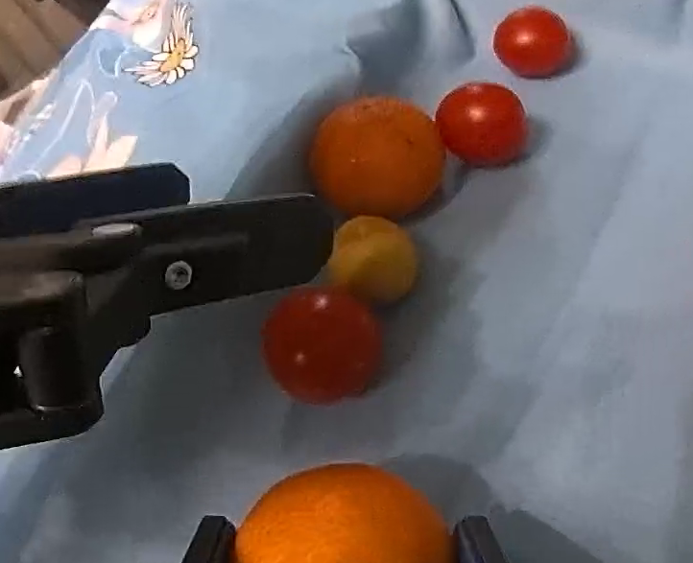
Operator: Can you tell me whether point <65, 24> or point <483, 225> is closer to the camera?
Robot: Point <483, 225>
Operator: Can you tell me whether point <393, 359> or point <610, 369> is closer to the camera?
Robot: Point <610, 369>
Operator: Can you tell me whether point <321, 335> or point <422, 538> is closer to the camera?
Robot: Point <422, 538>
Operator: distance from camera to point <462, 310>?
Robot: 16.1 cm
